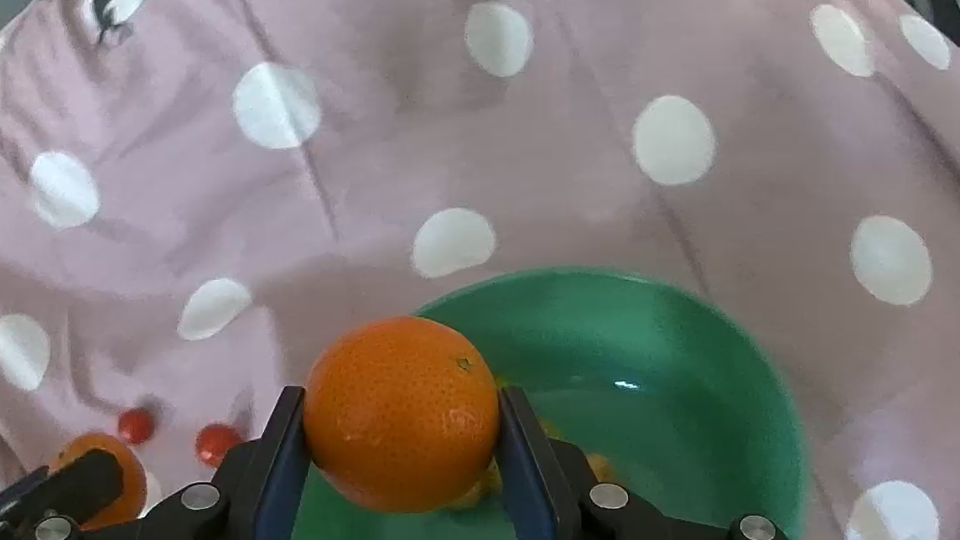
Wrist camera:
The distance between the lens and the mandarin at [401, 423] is 0.095 m.
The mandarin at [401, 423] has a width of 0.040 m.
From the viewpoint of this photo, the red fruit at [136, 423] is 0.347 m away.
